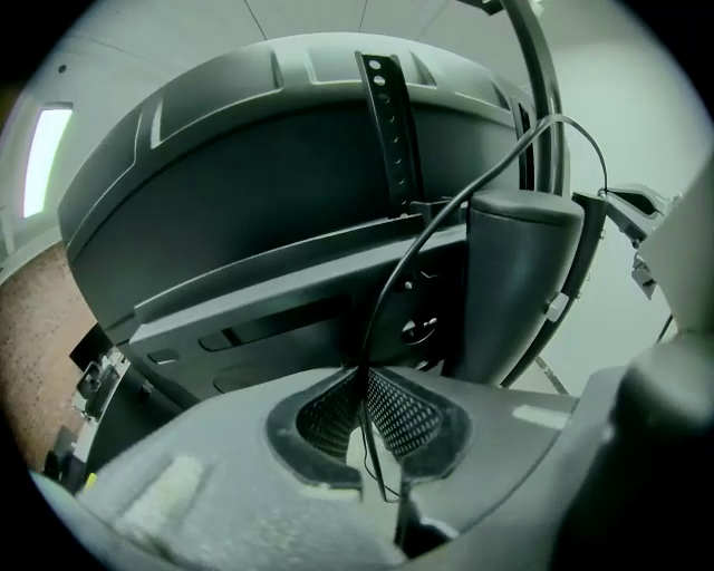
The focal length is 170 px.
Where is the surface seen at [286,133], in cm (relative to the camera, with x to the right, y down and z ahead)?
(-5.2, -10.9, 9.3)

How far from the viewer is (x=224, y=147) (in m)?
0.085

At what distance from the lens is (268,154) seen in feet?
0.317

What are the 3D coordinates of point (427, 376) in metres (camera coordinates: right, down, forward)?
(0.040, 0.053, 0.083)

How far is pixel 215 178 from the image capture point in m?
0.092

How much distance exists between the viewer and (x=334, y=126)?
9.8 centimetres

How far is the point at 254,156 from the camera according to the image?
9.5 centimetres

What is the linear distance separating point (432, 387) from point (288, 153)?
0.173 metres

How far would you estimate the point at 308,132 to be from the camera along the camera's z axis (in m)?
0.097

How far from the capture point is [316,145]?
10.2 centimetres

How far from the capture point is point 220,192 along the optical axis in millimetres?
97
